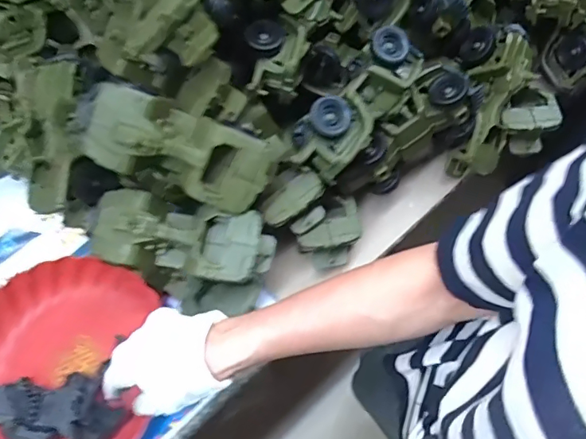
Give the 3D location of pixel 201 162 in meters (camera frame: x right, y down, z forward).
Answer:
(-0.089, -0.056, 0.471)

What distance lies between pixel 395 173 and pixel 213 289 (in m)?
0.263

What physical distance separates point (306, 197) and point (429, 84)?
0.667ft

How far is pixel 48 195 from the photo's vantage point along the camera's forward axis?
529mm

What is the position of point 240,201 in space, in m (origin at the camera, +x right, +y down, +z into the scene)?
(-0.053, -0.018, 0.486)

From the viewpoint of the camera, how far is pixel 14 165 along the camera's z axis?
2.063 feet

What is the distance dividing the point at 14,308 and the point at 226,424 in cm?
73.2

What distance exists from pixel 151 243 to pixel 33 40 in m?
0.338

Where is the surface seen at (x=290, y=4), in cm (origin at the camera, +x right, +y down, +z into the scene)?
(-0.3, -22.8, 50.7)

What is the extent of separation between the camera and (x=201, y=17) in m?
0.435

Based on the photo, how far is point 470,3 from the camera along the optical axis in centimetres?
64.3

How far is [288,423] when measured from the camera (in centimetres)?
115.9

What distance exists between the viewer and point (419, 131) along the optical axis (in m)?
0.568

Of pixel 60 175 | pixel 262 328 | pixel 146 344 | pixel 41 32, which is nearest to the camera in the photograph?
pixel 262 328

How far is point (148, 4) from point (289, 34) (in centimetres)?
16.0

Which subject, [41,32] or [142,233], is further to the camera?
[41,32]

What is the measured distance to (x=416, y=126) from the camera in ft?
1.837

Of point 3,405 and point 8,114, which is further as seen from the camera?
point 8,114

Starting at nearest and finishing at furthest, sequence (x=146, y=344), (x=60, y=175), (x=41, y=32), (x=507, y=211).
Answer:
1. (x=507, y=211)
2. (x=146, y=344)
3. (x=60, y=175)
4. (x=41, y=32)

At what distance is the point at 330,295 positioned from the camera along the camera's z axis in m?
0.395

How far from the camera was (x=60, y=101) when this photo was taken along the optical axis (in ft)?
1.731

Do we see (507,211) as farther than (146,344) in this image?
No

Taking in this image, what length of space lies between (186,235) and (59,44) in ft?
1.259
